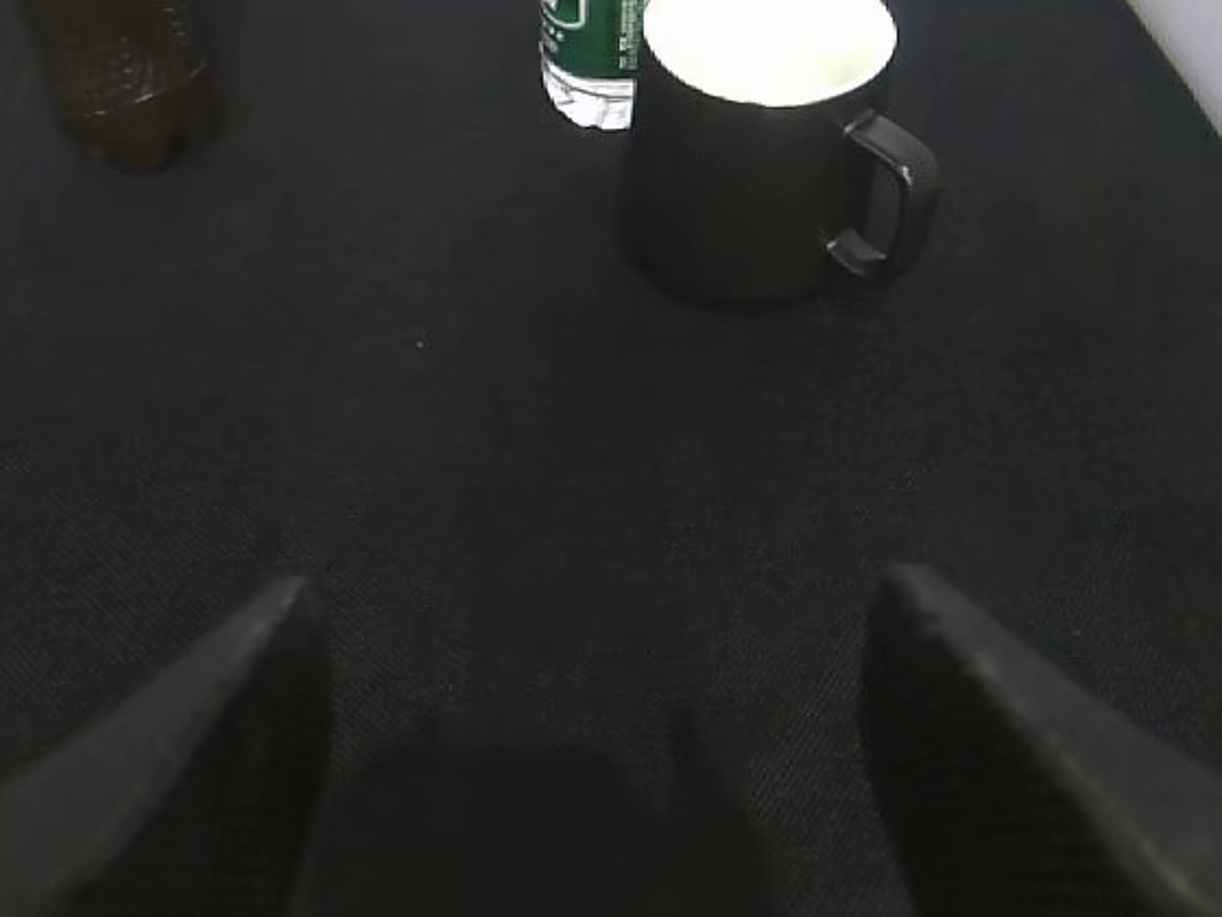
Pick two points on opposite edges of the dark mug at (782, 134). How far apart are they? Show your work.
Real size ≈ 8.8 cm
Endpoints: (632, 121), (926, 147)
Apparent size = √((926 − 632)² + (147 − 121)²) = 295 px
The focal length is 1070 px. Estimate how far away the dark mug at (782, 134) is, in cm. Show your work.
Depth = focal length × real size / apparent size = 1070 × 8.8 / 295 = 31.9 cm
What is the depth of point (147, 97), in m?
0.380
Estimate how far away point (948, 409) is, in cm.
32.8
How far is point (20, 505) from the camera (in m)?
0.312
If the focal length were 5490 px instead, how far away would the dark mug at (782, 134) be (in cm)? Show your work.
Depth = focal length × real size / apparent size = 5490 × 8.8 / 295 = 163.8 cm
